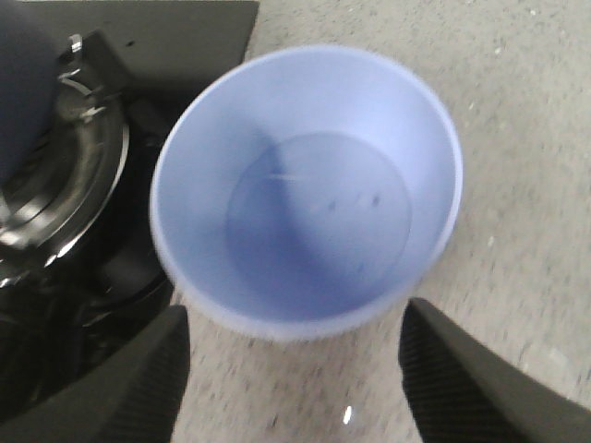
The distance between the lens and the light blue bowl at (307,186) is 28 cm.
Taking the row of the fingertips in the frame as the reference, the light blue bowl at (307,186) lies above it.
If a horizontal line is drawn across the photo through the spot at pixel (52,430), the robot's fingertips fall above it.
